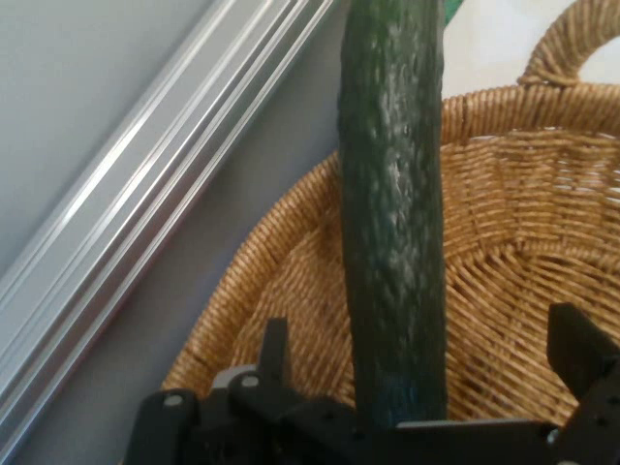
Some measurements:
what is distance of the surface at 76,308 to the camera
about 397 millimeters
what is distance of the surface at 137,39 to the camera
about 405 millimeters
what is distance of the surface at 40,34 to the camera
about 358 millimeters
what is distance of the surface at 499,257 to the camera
about 271 millimeters
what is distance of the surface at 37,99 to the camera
about 371 millimeters
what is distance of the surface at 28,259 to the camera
about 395 millimeters
